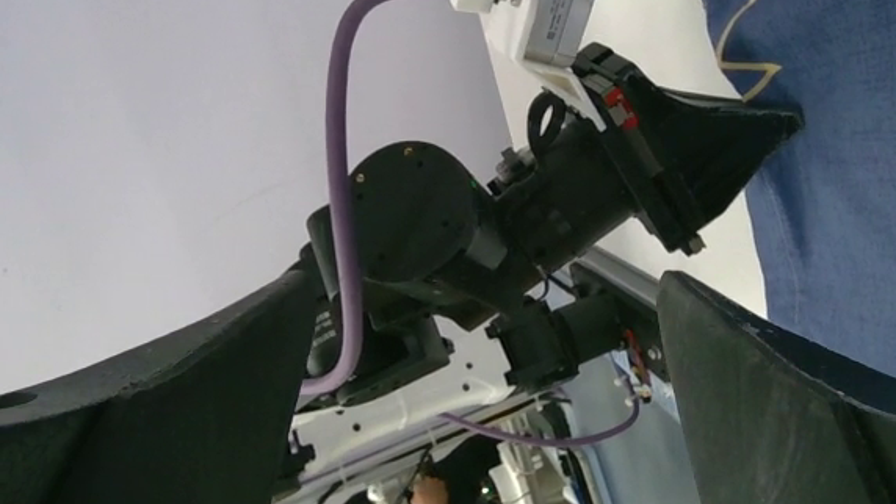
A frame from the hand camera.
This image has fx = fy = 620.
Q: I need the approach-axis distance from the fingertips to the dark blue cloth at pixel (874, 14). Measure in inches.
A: 5.7in more.
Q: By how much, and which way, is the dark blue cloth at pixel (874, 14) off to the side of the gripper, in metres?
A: Close to 0.165m to the right.
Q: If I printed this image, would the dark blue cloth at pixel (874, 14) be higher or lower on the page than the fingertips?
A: In the image, the dark blue cloth at pixel (874, 14) appears higher than the fingertips.
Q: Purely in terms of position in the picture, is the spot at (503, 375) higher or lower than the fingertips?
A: In the picture, the spot at (503, 375) appears lower than the fingertips.
